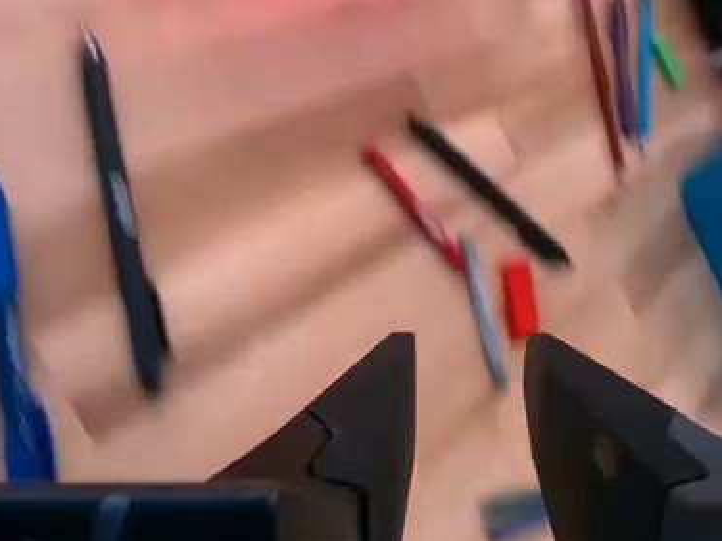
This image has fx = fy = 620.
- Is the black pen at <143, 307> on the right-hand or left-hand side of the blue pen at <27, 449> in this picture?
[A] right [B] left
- A
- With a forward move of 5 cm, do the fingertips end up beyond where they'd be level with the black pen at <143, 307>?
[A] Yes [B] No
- B
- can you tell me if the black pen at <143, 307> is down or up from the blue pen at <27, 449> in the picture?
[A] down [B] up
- B
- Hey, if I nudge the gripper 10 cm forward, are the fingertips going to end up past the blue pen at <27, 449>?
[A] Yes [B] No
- A
